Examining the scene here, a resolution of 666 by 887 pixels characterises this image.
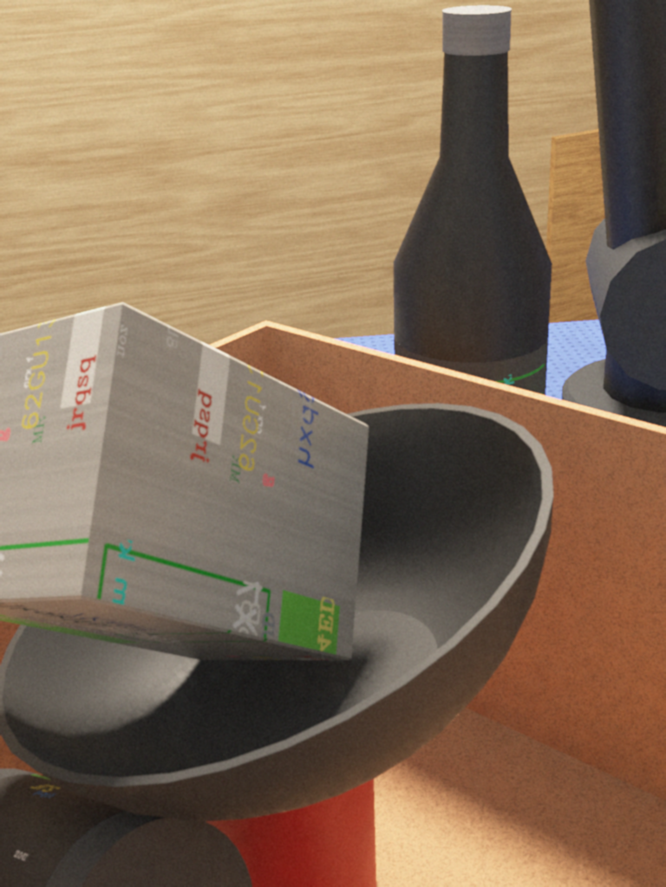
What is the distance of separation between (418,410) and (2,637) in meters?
0.195

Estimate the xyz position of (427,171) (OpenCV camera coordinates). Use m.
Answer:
(0.233, -0.675, 2.902)

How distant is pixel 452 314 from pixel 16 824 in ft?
0.982

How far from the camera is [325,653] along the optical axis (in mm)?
355

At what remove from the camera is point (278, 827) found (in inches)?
15.57

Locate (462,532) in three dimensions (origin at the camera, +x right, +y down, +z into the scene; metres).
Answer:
(0.043, 0.029, 0.387)

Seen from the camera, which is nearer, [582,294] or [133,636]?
[133,636]

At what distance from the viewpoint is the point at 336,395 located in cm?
52.9

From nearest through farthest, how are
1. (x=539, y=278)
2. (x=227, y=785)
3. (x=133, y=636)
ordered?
1. (x=227, y=785)
2. (x=133, y=636)
3. (x=539, y=278)

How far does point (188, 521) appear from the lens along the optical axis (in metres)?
0.313

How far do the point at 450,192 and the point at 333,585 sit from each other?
0.776 ft

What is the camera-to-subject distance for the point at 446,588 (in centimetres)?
38.5

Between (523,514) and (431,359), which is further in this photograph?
(431,359)

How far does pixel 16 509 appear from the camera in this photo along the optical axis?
304 millimetres

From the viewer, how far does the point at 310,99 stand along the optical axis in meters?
2.724

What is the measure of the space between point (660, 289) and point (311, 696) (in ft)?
1.405

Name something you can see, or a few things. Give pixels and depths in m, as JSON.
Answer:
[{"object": "box", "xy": [173, 495], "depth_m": 0.309}]

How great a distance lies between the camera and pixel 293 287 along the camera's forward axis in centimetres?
290.5
